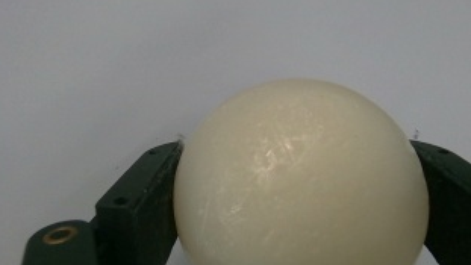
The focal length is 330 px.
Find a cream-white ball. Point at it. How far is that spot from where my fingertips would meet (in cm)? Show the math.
Where the fingertips would meet: at (287, 165), depth ≈ 11.4 cm
Cream-white ball: at (302, 196), depth ≈ 7.1 cm
Ahead = object depth - fingertip depth = 7.1 - 11.4 = -4.3 cm
Right of the fingertips ≈ 0.0 cm
Down from the fingertips ≈ 0.4 cm
Distance = √(ahead² + right² + down²) = √((-4.3)² + 0.0² + 0.4²) = 4.3 cm
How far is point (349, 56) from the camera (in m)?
0.167
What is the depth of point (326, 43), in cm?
17.0
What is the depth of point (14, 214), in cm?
13.1
